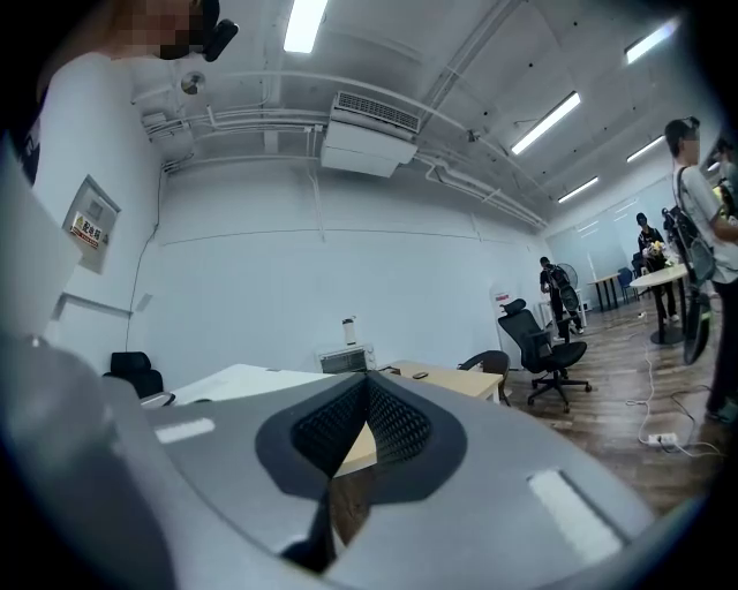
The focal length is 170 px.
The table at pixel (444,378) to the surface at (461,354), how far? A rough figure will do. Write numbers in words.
One hundred twenty centimetres

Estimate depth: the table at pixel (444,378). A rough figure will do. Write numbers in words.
Ninety-three centimetres

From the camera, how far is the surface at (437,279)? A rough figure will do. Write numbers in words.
Two hundred six centimetres

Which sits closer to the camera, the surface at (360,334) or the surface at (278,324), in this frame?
The surface at (278,324)

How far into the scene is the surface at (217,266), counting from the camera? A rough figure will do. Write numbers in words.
One hundred twenty-five centimetres

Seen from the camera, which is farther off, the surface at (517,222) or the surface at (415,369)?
The surface at (517,222)

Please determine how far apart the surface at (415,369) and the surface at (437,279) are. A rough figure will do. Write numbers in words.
One hundred nineteen centimetres

